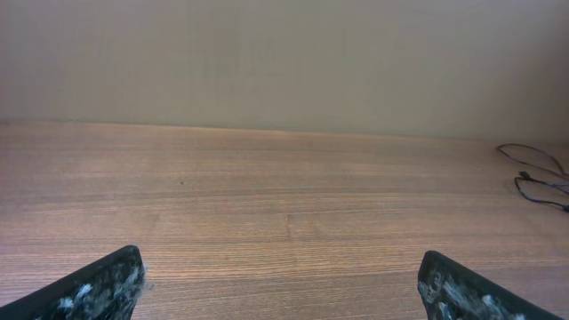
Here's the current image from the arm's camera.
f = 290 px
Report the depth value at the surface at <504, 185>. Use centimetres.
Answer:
Roughly 53.1 cm from the viewpoint.
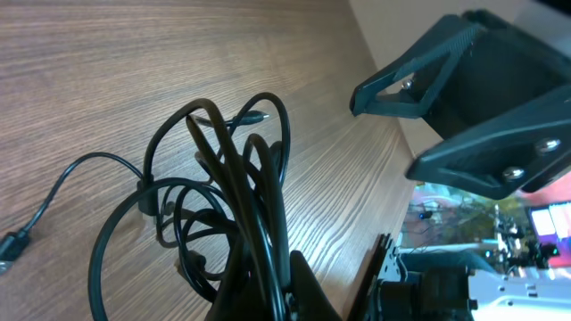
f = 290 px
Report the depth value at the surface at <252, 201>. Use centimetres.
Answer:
Roughly 8.5 cm from the viewpoint.
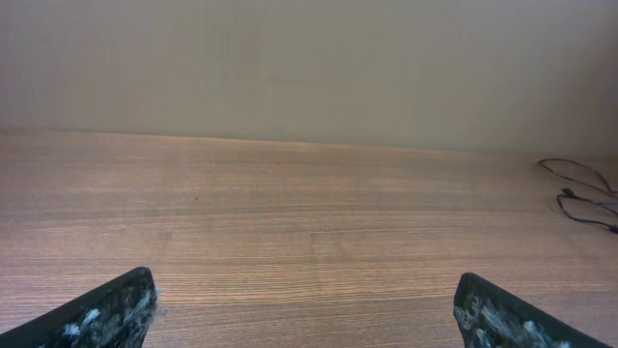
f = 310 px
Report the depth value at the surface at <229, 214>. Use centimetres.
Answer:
Roughly 40.5 cm from the viewpoint.
